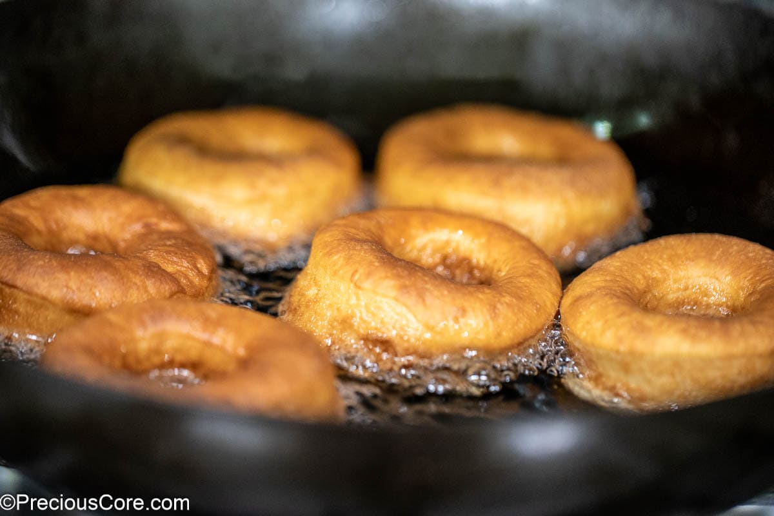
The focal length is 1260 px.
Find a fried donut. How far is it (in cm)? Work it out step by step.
Position in the image: (201, 358)
Endpoints: (55, 337), (333, 377)
Span in the image = √((333 − 55)² + (377 − 337)²) = 281 px
Physical span ≈ 8.2 cm
Depth = focal length × physical span ÷ span in the image = 1260 × 8.2 ÷ 281 = 36.8 cm
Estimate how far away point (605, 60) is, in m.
0.553
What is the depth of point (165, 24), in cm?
52.9
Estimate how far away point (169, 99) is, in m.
0.545
